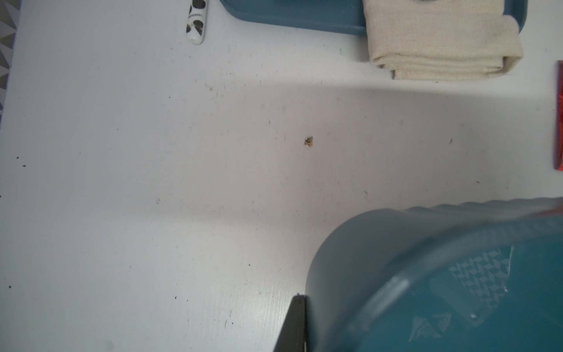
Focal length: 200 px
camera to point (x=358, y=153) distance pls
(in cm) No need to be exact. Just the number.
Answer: 20
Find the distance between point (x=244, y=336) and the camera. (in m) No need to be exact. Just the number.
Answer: 0.19
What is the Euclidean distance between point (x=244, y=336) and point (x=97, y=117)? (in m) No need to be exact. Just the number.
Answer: 0.27
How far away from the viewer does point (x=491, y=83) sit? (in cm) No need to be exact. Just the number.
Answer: 21
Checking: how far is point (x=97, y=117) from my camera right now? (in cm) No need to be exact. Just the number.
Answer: 22
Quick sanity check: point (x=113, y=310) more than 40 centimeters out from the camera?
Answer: Nope.
